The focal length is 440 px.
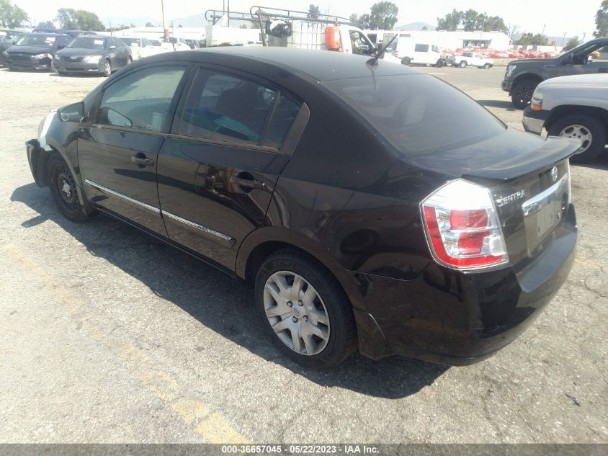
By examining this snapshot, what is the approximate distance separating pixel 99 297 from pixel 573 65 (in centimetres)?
1157

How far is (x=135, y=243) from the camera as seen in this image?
4.07 metres

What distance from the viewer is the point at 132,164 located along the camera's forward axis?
328cm

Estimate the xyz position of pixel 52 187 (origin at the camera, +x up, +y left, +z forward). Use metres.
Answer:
(0.41, 2.58, 4.50)

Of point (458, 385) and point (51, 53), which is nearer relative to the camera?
point (458, 385)

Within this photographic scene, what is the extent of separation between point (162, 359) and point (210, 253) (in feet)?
2.43

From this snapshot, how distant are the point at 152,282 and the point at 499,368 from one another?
98.8 inches

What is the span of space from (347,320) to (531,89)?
38.7 feet

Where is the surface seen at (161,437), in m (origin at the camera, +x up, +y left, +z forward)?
(-1.01, 0.69, 2.12)

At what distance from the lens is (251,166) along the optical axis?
8.21 ft

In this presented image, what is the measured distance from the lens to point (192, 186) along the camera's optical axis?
2.84 m

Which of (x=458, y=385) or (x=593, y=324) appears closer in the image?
(x=458, y=385)

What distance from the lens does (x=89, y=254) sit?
383 centimetres

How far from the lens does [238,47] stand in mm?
3183

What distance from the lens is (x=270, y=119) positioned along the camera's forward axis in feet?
8.30

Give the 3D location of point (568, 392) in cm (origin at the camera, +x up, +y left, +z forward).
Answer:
(-90, -145, 241)

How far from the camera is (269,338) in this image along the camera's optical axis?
9.20 feet

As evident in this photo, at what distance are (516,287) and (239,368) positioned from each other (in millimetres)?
1564

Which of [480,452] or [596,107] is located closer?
[480,452]

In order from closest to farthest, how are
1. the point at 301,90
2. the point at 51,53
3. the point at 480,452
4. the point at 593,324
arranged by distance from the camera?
the point at 480,452 → the point at 301,90 → the point at 593,324 → the point at 51,53

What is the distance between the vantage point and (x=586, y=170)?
639cm

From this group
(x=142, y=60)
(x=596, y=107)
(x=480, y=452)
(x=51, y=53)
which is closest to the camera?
(x=480, y=452)

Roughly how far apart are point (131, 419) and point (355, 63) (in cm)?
251
